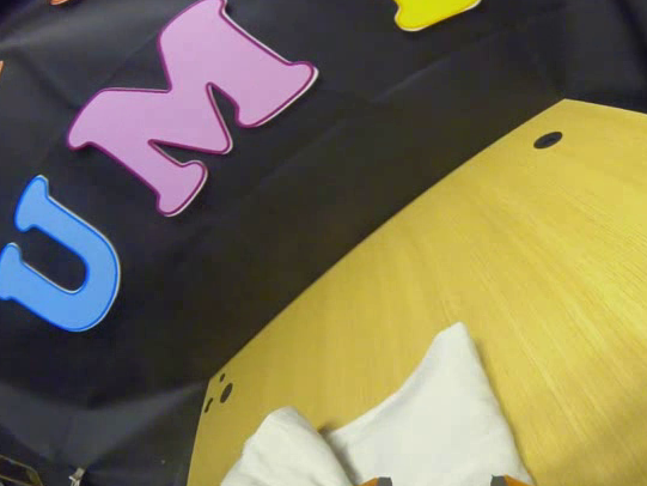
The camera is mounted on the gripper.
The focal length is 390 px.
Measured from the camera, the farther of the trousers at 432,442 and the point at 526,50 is the point at 526,50.
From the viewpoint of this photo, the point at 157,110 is 60.2 cm away.
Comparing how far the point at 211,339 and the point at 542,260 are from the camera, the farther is the point at 211,339.
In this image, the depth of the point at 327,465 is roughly 32.4 cm.
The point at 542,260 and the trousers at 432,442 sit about 24.8 cm from each other.
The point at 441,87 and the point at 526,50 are 20.2 cm apart.
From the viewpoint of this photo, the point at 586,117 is 52.7 cm away.
